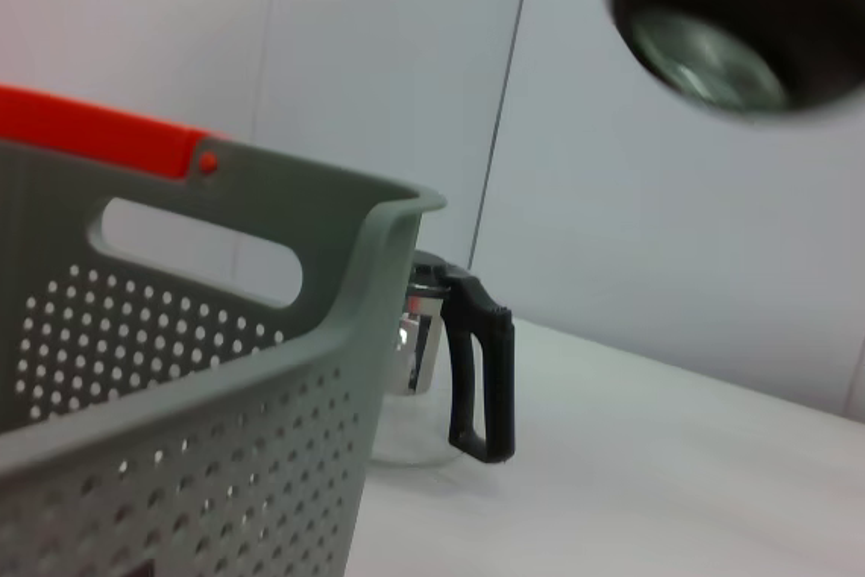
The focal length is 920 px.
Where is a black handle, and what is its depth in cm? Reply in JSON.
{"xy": [471, 312], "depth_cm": 53.2}
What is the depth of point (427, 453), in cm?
57.3
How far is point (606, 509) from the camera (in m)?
0.552
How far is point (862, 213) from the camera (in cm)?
82.7
